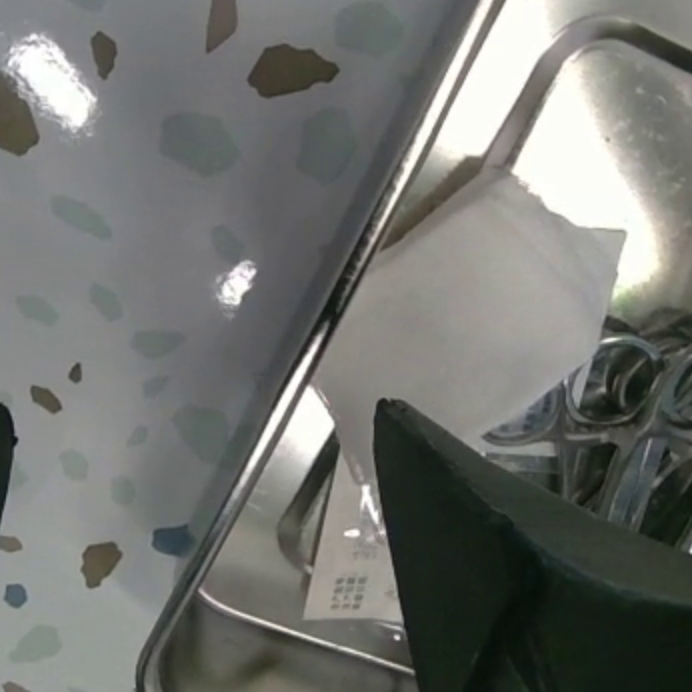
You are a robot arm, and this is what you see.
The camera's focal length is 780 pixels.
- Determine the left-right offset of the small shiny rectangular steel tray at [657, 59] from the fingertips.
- 4.2 inches right, more or less.
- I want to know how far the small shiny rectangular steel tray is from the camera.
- The depth is 7.1 inches.
